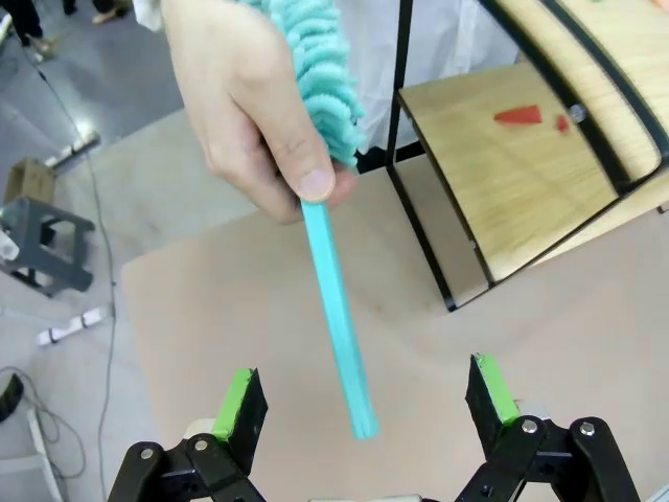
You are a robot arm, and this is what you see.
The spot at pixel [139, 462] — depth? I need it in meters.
Around 0.083 meters
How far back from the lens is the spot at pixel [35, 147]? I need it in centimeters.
Around 170.3 centimeters
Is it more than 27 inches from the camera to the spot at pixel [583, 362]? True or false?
False
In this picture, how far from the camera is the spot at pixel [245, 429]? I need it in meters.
Around 0.112 meters
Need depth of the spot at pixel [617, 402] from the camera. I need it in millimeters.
Around 381 millimeters
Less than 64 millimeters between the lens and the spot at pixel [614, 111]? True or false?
False
